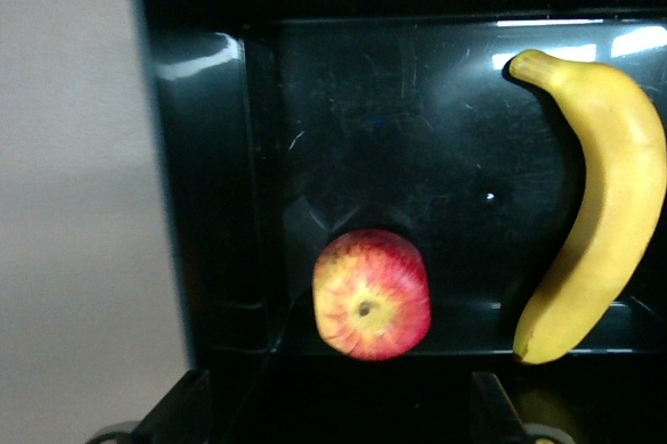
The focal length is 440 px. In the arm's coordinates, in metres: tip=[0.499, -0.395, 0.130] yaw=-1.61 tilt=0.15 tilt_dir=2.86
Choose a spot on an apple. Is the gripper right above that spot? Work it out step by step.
Apple: at (371, 295)
Going straight down, the gripper lands at: (353, 316)
Gap right in the image ≈ 0.010 m
Gap up in the image ≈ 0.012 m
Image right, in the arm's axes = (cos(yaw), sin(yaw)) = (cos(-1.61), sin(-1.61)) = (-0.039, -0.999)
Image up, in the arm's axes = (-sin(yaw), cos(yaw)) = (0.999, -0.039)
Move = gap right × image right + gap up × image up = 0.010 × (-0.039, -0.999) + 0.012 × (0.999, -0.039) = (0.012, -0.010) m
New position = tip + move = (0.499, -0.395) + (0.012, -0.010) = (0.511, -0.405) m
Length of the move = √(0.012² + (-0.010)²) = 0.016 m
Lined up (within 0.02 m)? 0.016 < 0.02, so yes
